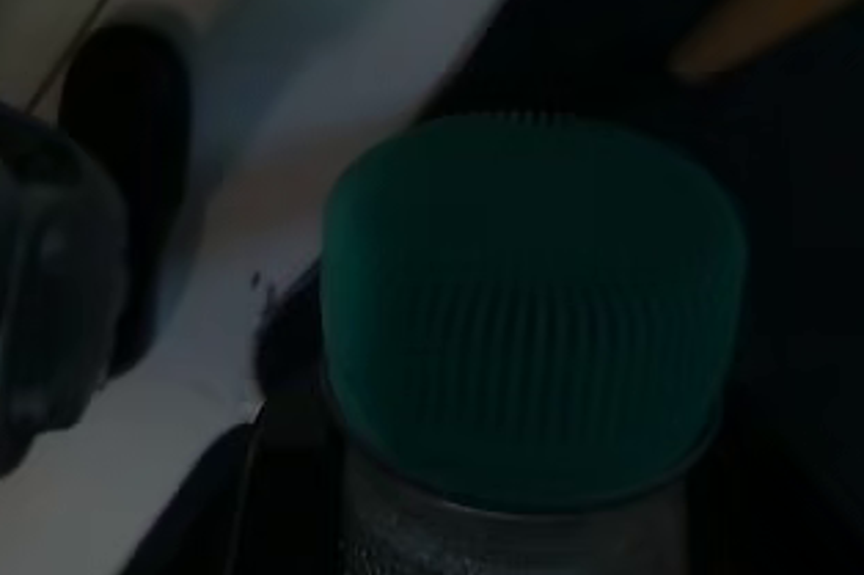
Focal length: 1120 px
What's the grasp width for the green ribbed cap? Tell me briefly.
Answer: roughly 0.030 m
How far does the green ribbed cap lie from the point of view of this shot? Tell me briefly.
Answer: It's 0.077 m away.
